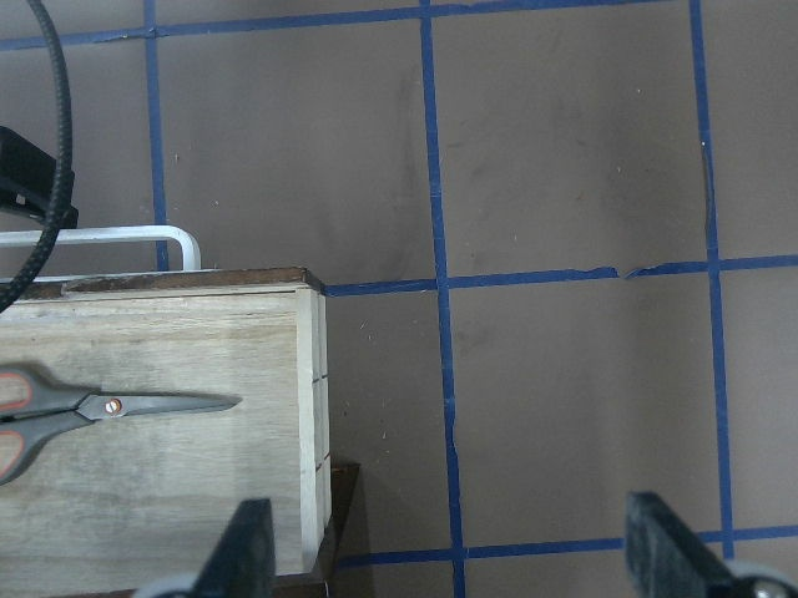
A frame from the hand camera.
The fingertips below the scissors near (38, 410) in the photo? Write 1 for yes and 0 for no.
1
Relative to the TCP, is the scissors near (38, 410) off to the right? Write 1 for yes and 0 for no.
0
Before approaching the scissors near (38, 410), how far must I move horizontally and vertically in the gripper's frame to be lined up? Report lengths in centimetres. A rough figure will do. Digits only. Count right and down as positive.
-26, 4
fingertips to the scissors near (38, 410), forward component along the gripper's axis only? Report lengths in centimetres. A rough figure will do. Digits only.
22
